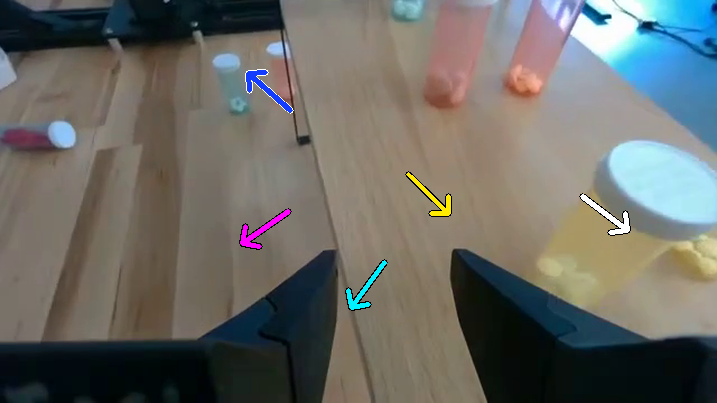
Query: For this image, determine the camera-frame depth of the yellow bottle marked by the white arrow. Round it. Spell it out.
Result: nine centimetres
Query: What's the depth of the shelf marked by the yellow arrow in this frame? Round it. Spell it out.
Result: fifteen centimetres
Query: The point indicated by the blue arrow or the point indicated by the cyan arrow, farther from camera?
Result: the point indicated by the blue arrow
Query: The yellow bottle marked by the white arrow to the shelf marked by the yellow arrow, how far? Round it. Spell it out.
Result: seven centimetres
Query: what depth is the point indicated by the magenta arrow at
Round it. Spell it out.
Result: thirty-one centimetres
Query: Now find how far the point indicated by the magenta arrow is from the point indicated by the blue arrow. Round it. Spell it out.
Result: twenty-six centimetres
